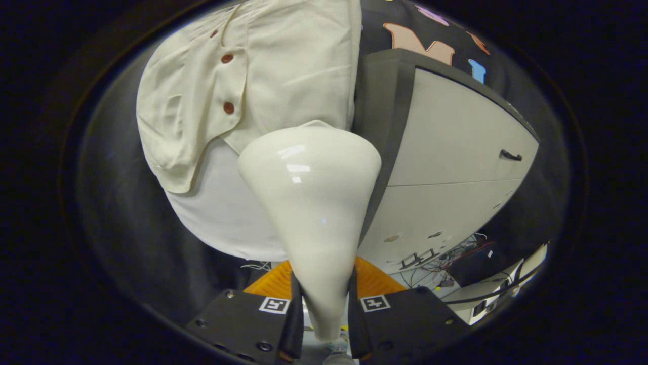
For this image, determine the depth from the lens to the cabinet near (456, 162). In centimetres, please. 13.5 centimetres
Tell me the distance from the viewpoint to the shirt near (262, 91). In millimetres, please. 112 millimetres
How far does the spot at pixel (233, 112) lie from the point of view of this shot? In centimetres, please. 12.1 centimetres
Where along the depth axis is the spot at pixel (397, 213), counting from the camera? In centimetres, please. 20.5 centimetres
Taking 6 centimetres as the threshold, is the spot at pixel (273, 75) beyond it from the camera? yes
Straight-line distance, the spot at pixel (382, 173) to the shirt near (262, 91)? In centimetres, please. 13.9 centimetres
